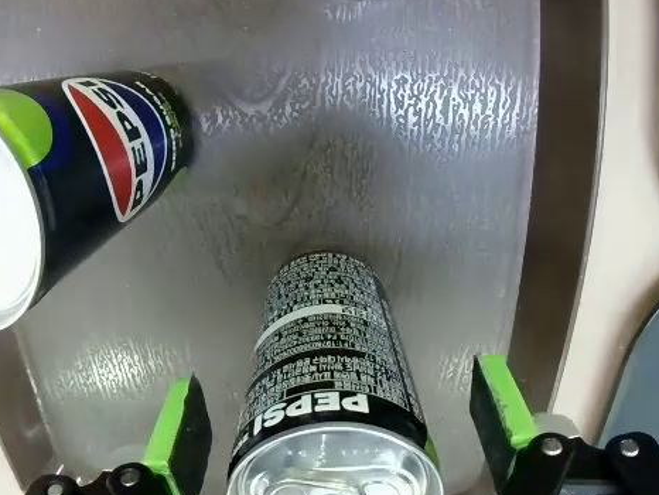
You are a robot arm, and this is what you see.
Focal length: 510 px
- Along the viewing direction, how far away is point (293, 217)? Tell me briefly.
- Close to 21.0 cm.
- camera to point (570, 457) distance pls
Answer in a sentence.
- That's 8.9 cm.
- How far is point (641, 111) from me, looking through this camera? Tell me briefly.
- Around 19.6 cm.
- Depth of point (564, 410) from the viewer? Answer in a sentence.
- Point (564, 410) sits about 25.5 cm away.
